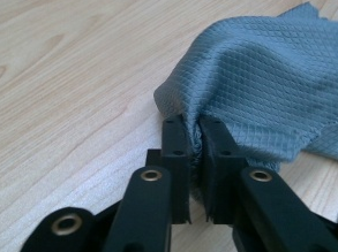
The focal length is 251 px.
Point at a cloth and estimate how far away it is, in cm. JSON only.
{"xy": [278, 82], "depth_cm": 10.0}
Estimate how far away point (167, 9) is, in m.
0.215
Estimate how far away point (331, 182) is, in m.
0.136
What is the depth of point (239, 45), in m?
0.096
